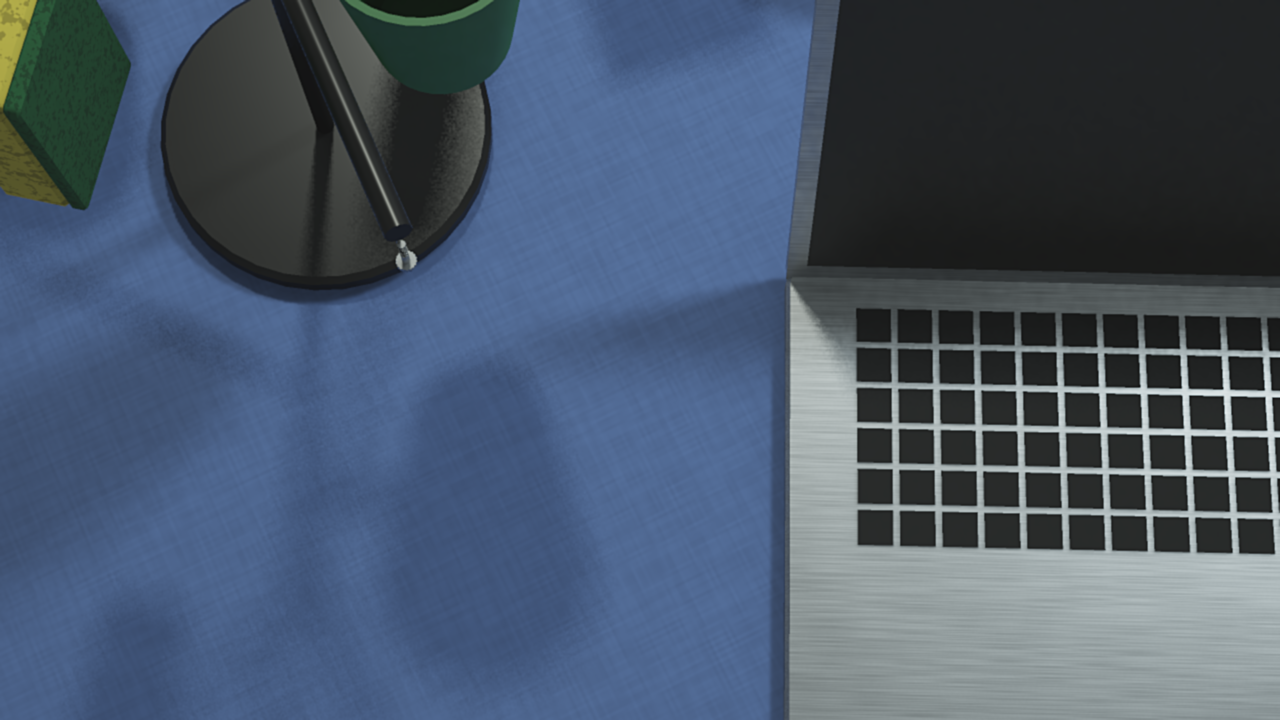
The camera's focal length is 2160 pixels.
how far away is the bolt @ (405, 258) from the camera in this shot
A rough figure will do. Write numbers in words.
seventy-three centimetres
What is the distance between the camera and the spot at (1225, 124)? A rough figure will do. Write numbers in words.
ninety-one centimetres
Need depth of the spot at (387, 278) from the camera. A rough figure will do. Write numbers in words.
one hundred one centimetres
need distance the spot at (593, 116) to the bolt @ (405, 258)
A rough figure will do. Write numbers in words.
thirty-two centimetres
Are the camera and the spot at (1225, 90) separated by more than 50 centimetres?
yes
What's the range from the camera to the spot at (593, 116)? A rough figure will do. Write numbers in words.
one hundred four centimetres
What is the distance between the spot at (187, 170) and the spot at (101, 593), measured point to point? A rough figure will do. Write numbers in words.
twenty centimetres
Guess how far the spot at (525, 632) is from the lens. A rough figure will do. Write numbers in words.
ninety-seven centimetres
